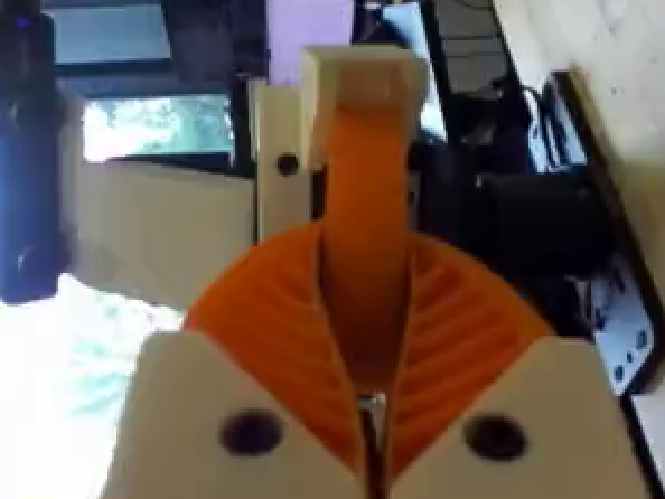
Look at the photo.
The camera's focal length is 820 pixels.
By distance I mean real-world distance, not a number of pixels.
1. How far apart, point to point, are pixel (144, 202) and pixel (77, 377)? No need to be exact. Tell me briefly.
As the crow flies, pixel (144, 202) to pixel (77, 377) is 233 centimetres.
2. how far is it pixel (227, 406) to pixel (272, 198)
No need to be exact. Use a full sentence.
The segment joining pixel (227, 406) and pixel (272, 198) has a length of 20 centimetres.
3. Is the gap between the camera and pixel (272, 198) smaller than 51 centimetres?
yes
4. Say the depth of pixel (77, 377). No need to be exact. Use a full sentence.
The distance between the camera and pixel (77, 377) comes out to 254 centimetres.
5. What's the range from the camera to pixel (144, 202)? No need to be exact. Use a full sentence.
From the look of it, pixel (144, 202) is 35 centimetres from the camera.
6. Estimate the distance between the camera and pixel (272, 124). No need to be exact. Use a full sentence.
From the viewpoint of this photo, pixel (272, 124) is 31 centimetres away.
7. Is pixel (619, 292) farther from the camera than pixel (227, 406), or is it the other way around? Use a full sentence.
Between pixel (619, 292) and pixel (227, 406), the greater distance from the camera belongs to pixel (619, 292).
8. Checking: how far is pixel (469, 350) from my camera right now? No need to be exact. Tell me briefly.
Pixel (469, 350) has a depth from the camera of 14 centimetres.
